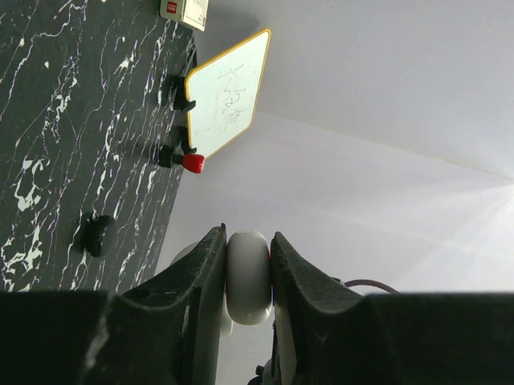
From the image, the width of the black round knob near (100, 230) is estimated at 0.034 m.
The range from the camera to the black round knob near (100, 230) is 0.348 m.
